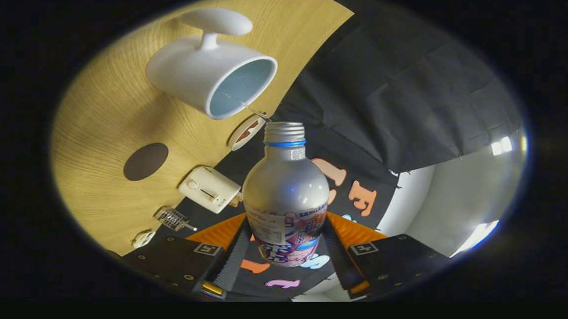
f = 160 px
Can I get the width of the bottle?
~0.055 m
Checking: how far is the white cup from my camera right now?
~0.074 m
